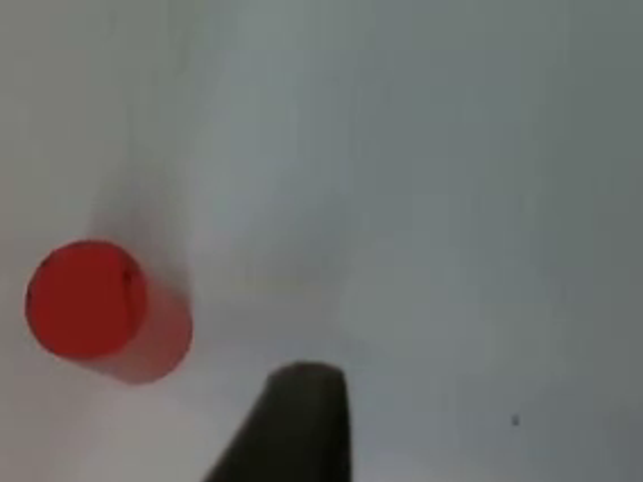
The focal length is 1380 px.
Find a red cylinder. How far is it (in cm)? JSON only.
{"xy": [98, 311], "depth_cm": 32.3}
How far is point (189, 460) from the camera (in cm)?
37.2
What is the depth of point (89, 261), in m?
0.327
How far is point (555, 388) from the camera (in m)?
0.377
